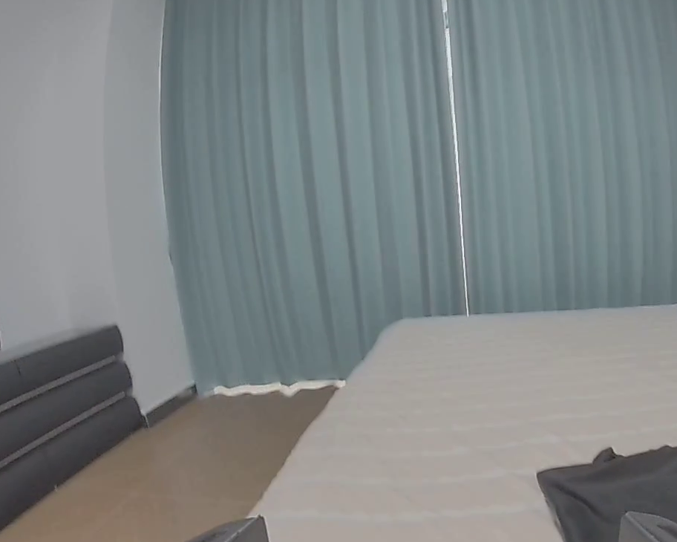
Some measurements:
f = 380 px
the spot at pixel (388,295) distance from lens: 2.01 m
the spot at pixel (132,350) range from camera: 1.93 m
the spot at pixel (223,437) depth (from camera): 1.70 m
the spot at pixel (629,200) z distance from camera: 1.63 m
